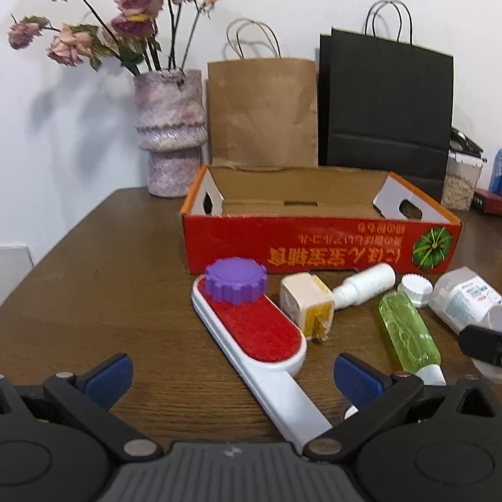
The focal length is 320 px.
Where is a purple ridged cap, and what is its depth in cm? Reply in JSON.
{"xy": [234, 280], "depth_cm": 24.8}
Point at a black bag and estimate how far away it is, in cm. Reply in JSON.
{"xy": [384, 93], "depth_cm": 43.6}
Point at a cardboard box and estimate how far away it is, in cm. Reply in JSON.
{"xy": [295, 219], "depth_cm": 29.9}
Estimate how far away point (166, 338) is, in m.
0.26
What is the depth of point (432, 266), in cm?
33.0
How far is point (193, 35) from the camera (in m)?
0.48
